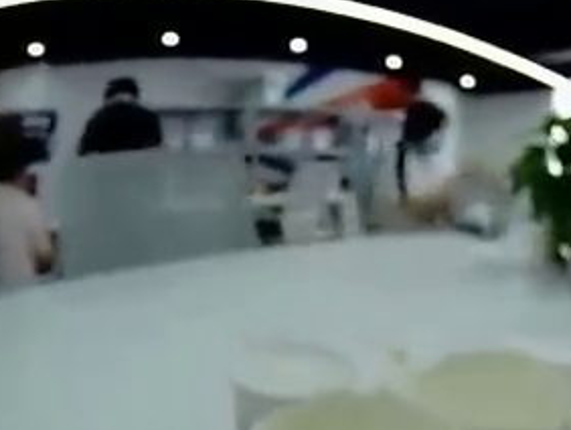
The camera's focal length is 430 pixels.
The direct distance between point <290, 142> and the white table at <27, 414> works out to 5.30 m.
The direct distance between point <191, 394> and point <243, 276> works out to 0.42 m.
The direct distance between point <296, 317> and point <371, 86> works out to 5.97 m.
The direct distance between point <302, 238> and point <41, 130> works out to 1.90 m.
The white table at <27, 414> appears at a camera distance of 0.29 m.
